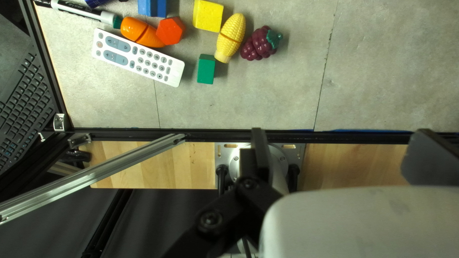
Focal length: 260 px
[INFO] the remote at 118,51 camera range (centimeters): 41.7
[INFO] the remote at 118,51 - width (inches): 1.8
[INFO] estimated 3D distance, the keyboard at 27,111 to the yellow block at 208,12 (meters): 0.553
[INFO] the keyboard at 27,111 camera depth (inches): 25.1
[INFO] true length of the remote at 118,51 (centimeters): 14.9
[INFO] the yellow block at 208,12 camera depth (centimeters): 38.3
